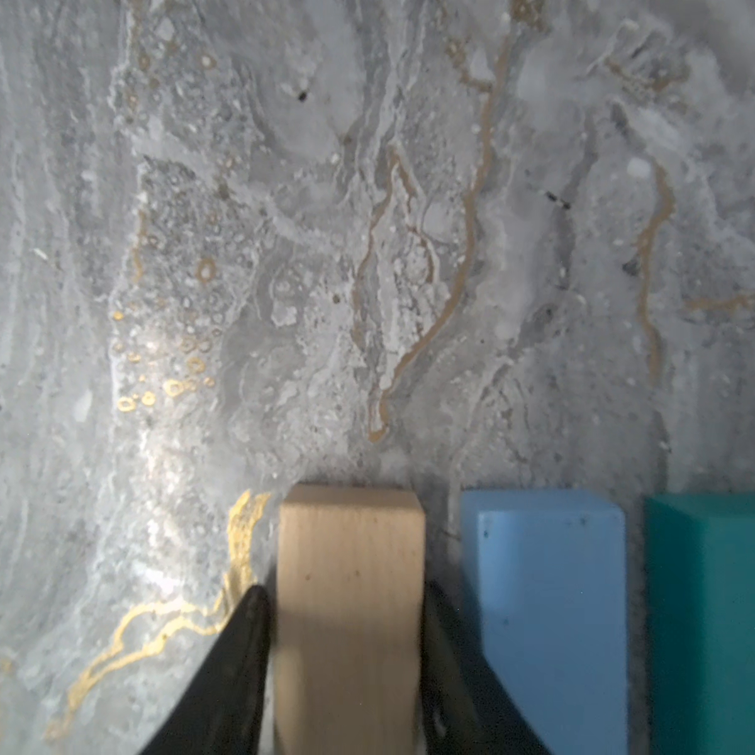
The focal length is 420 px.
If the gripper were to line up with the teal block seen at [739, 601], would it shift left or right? Right.
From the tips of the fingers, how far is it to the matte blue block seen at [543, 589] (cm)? 4.2 cm.
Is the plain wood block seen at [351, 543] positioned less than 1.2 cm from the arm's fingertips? Nope.
